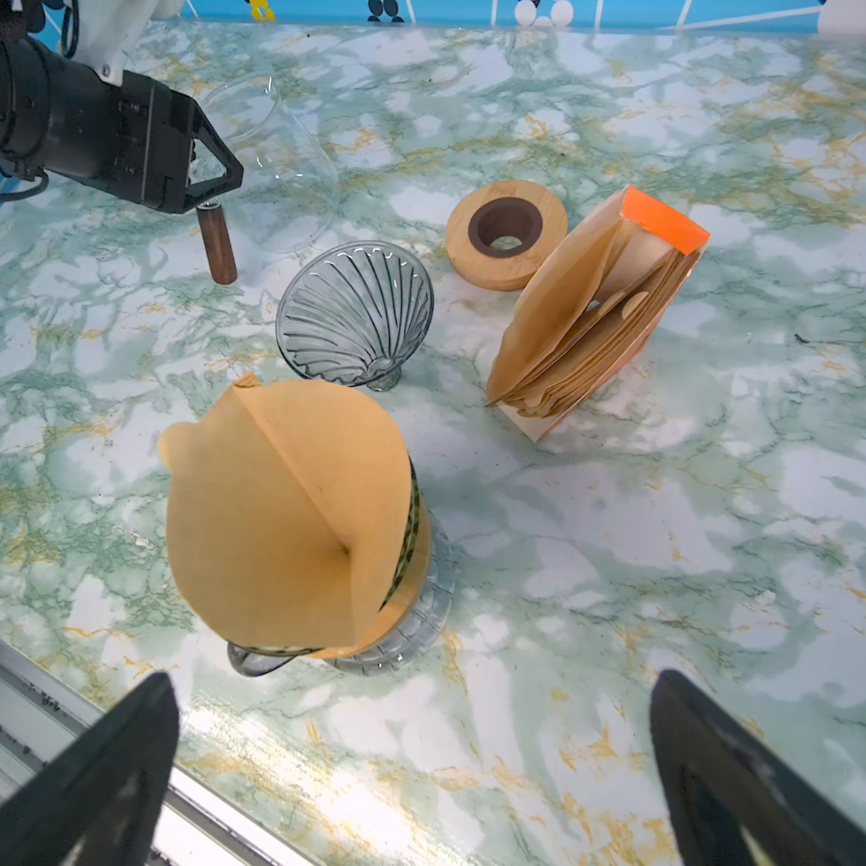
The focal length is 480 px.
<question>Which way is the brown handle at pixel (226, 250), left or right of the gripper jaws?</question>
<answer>left</answer>
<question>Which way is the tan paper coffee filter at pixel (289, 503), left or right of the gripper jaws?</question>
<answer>left</answer>
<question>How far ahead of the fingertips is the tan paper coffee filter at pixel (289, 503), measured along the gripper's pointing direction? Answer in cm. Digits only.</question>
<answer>11.9</answer>
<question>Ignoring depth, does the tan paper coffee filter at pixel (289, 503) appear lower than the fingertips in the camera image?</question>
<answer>no</answer>
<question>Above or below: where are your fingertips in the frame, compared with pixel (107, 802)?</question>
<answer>above</answer>
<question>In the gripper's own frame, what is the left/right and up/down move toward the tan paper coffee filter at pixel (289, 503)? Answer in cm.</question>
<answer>left: 5.4 and down: 4.2</answer>
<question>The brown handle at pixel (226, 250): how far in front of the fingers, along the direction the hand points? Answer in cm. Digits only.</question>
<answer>37.2</answer>
